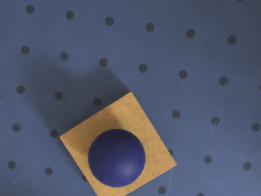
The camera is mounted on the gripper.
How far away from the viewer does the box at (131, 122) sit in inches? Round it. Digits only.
13
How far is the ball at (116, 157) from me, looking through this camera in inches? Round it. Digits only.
11
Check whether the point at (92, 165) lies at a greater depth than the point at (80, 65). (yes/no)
no
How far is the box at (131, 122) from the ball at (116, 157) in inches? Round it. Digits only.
3
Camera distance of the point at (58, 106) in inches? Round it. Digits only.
15
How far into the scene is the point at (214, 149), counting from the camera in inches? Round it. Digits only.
15
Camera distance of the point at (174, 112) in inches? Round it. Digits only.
15
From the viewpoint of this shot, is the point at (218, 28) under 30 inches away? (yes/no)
yes
